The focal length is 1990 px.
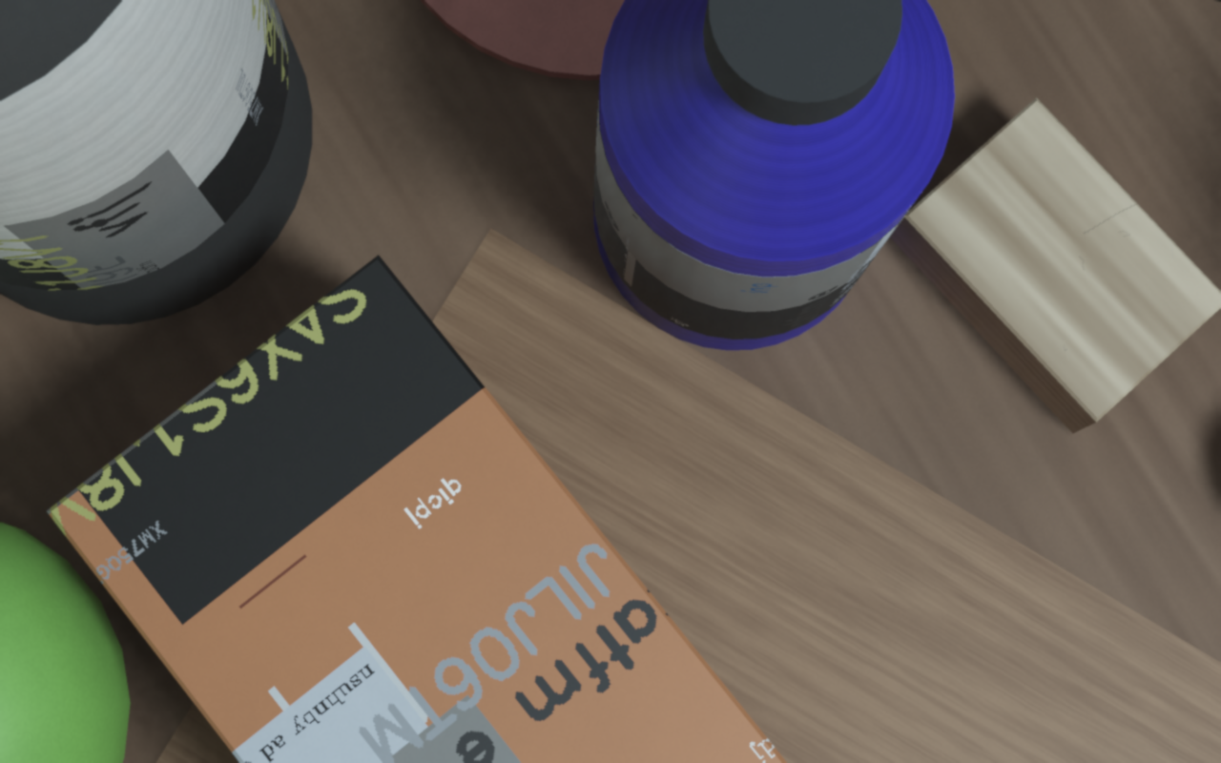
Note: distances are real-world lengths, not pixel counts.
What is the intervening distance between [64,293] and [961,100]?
0.20m

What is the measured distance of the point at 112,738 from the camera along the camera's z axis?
38.0 centimetres

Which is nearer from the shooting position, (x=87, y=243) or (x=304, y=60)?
(x=87, y=243)

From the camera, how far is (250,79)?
365 millimetres

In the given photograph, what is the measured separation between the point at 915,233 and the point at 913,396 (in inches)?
1.46

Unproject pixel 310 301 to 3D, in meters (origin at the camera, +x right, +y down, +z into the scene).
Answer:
(-0.066, -0.017, 0.437)

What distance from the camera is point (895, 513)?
43.3cm

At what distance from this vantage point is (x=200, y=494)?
366 mm

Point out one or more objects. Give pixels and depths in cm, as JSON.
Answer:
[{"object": "bottle", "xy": [761, 155], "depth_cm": 32.6}]

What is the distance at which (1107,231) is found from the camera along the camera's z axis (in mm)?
422

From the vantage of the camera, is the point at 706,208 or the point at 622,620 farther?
the point at 622,620

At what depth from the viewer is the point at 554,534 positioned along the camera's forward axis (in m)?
0.37

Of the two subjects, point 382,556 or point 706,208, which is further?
point 382,556

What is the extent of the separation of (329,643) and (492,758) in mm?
36

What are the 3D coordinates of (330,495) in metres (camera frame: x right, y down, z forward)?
(-0.052, 0.021, 0.366)

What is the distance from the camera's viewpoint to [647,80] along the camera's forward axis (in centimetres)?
33.6

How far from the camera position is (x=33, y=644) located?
364mm

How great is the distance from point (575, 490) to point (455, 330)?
0.04 meters
